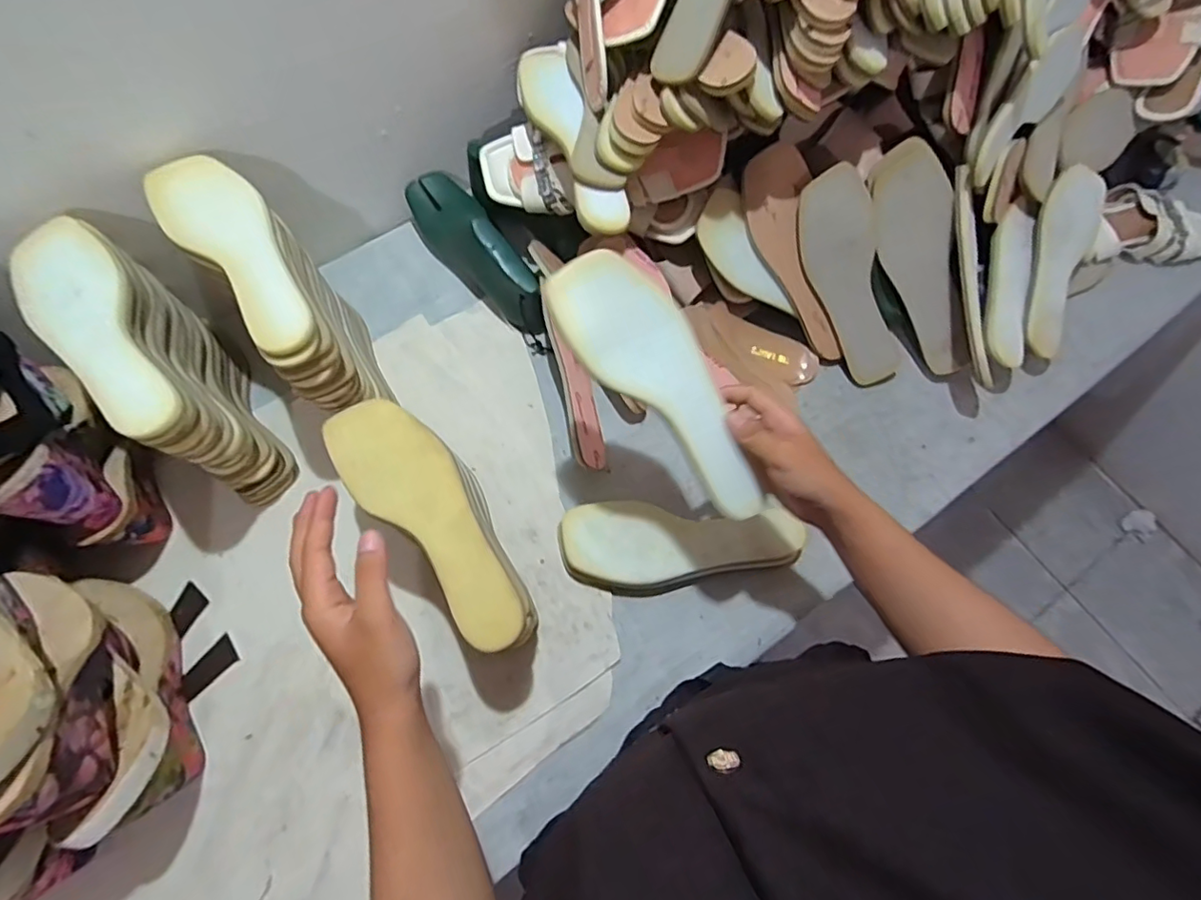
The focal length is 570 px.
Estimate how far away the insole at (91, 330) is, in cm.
48.0
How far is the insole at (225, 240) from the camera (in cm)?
50.8
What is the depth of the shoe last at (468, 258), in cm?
70.0
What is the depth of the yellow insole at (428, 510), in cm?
48.0
